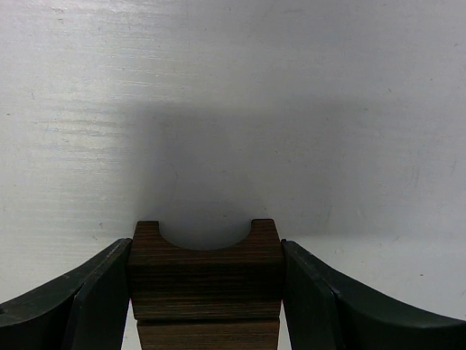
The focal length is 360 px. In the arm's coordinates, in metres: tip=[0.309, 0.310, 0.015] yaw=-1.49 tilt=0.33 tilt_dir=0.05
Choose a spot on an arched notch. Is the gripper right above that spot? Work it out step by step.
Arched notch: at (207, 268)
Spot straight below the gripper: (205, 248)
Error right in the picture ~ 0.000 m
Error up in the picture ~ 0.004 m
Picture right, in the arm's axes = (cos(yaw), sin(yaw)) = (cos(-1.49), sin(-1.49)) = (0.081, -0.997)
Picture up, in the arm's axes = (-sin(yaw), cos(yaw)) = (0.997, 0.081)
Move = error right * picture right + error up * picture up = 0.000 * (0.081, -0.997) + 0.004 * (0.997, 0.081) = (0.004, 0.000) m
New position = tip + move = (0.309, 0.310) + (0.004, 0.000) = (0.313, 0.310) m
Length of the move = sqrt(0.004**2 + 0.000**2) = 0.004 m
Lined up (within 0.02 m)? 0.004 < 0.02, so yes
